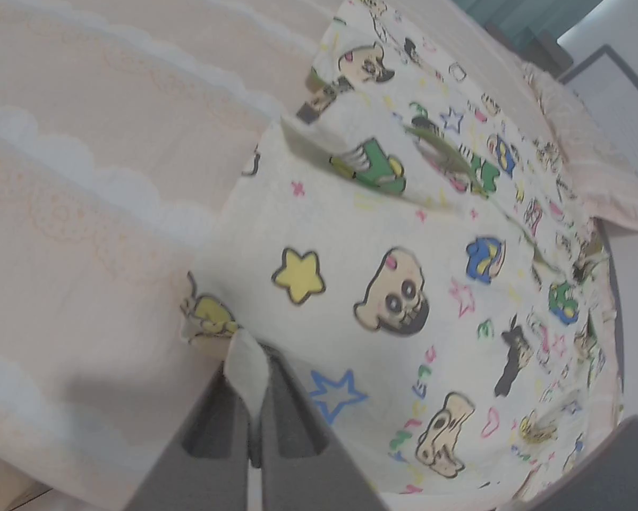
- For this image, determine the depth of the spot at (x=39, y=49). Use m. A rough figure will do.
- 0.06 meters
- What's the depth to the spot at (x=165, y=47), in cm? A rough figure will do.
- 10 centimeters
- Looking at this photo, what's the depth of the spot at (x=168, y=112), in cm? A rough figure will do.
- 9 centimeters
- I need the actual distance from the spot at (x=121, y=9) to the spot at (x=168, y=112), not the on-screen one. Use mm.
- 89 millimeters
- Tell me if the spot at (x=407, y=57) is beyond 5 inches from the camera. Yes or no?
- Yes
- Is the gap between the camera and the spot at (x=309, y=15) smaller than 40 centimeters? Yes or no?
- Yes
